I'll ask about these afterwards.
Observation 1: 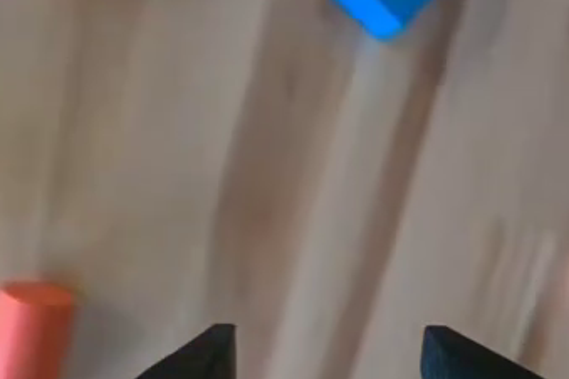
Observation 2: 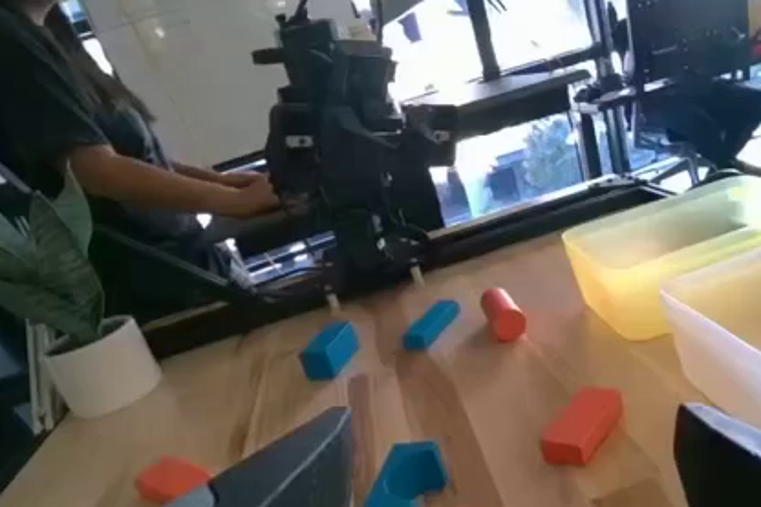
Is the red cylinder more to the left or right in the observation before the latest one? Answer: left
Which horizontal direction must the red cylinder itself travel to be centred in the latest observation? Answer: left
